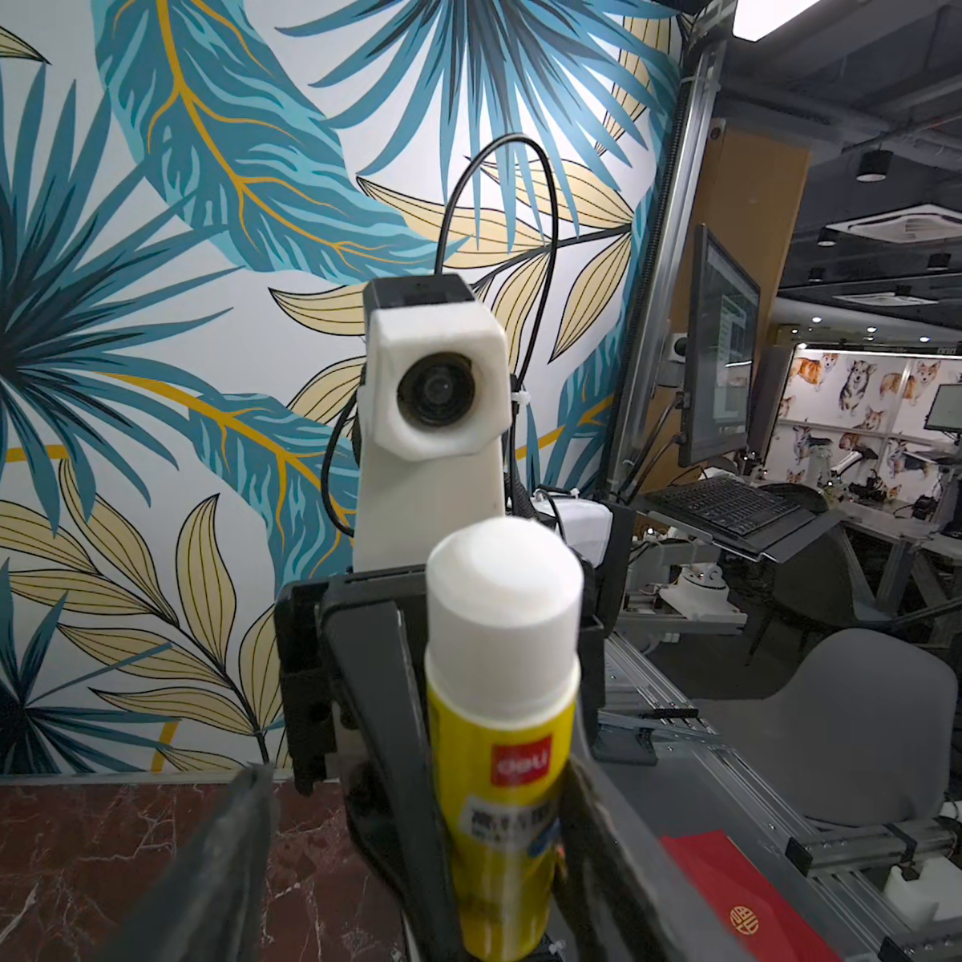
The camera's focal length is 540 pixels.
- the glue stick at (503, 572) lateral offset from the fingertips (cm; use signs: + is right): 1.3
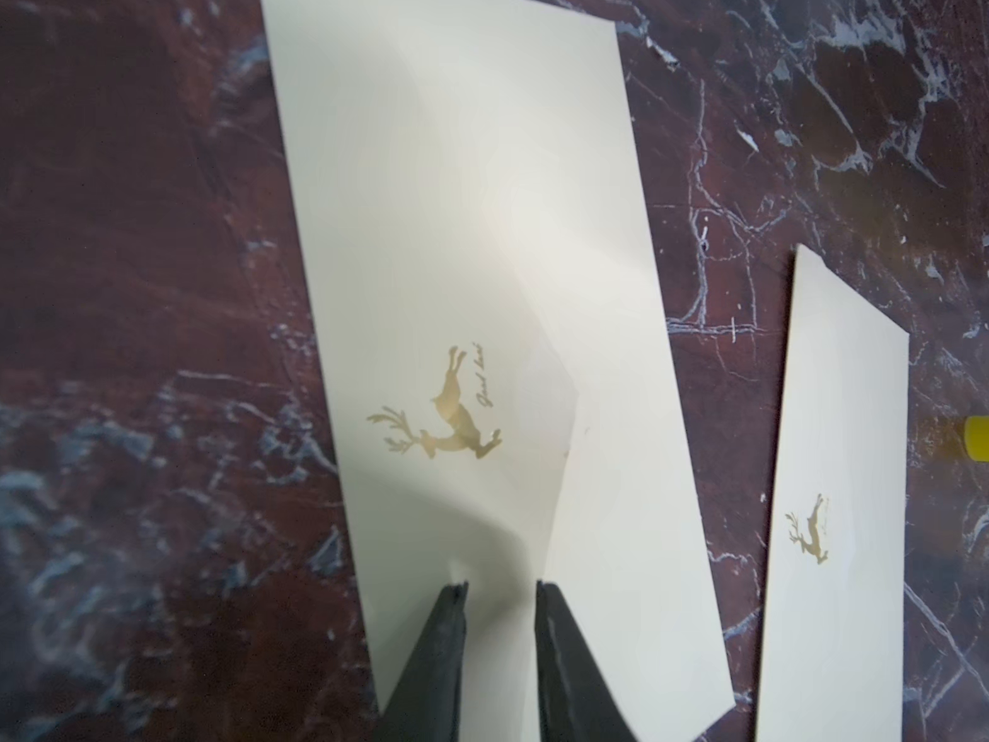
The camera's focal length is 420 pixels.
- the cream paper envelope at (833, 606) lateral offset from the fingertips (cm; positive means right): 13.8
